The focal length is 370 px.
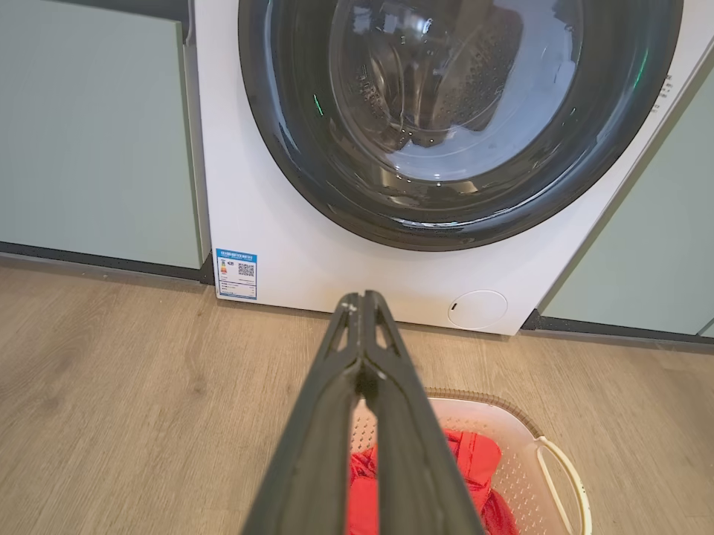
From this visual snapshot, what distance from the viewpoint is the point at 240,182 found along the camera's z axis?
0.53m

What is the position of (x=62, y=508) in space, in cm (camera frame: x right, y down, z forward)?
(-35.1, 28.8, 43.2)

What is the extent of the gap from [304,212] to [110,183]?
29.1 centimetres

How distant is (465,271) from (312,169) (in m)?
0.32

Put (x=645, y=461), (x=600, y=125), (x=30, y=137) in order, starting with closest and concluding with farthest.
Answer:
(x=600, y=125) → (x=30, y=137) → (x=645, y=461)

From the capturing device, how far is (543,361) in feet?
2.45

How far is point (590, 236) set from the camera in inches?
23.50

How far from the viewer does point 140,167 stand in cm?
52.6

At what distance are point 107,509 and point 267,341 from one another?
311 mm

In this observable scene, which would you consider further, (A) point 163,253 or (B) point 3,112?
(A) point 163,253

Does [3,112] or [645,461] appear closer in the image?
[3,112]

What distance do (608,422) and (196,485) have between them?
27.87 inches

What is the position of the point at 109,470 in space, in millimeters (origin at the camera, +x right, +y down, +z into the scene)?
(-318, 262, 473)

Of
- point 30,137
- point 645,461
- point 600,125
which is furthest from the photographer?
point 645,461

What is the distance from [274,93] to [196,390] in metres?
0.45

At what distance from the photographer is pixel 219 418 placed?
55.0 cm

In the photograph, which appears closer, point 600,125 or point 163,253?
point 600,125

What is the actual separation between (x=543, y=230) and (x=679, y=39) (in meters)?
0.29

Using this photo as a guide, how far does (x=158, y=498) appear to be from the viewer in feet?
1.51

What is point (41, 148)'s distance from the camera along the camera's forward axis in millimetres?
508

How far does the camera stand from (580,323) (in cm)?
75.3

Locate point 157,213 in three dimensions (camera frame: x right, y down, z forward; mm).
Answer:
(-315, -85, 579)

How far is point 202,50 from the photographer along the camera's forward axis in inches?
16.33
